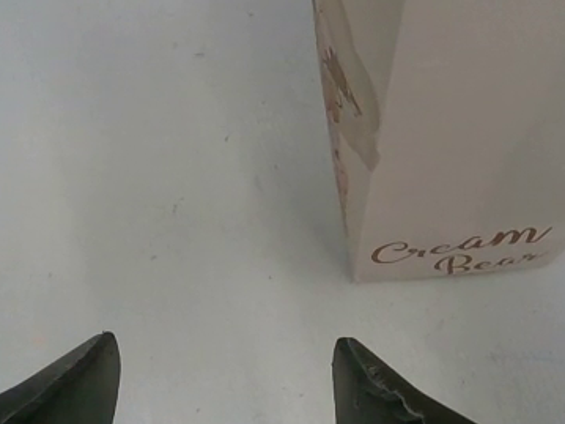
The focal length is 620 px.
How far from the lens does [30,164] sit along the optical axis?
401 mm

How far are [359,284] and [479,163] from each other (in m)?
0.142

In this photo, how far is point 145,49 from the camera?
43.0 centimetres

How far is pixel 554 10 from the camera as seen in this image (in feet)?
0.540

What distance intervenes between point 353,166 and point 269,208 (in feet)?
0.435

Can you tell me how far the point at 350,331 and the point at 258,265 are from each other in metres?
0.066

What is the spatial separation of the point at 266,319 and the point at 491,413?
5.22 inches

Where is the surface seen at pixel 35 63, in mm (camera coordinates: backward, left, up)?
(-432, 172, 102)

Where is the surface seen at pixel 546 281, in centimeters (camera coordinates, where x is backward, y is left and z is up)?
(-35.2, -14.9, -4.0)

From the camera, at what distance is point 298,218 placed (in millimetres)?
375

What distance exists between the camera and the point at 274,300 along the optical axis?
0.356m

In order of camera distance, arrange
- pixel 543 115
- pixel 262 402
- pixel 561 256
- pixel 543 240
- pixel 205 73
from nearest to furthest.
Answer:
pixel 543 115, pixel 543 240, pixel 262 402, pixel 561 256, pixel 205 73

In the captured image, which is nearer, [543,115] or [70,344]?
[543,115]

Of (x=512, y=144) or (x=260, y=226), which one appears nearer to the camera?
(x=512, y=144)

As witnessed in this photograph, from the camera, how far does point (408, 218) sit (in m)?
0.272

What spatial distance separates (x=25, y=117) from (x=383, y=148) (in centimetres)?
29.1

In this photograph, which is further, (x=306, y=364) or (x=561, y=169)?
(x=306, y=364)

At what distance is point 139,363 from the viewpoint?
0.346 m

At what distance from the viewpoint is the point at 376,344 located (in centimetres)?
34.3

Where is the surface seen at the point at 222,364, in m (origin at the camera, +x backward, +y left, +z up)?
(-0.343, 0.034, -0.087)

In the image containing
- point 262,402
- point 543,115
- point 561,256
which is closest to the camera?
point 543,115

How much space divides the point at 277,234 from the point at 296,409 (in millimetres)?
104

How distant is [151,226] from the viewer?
1.243 feet
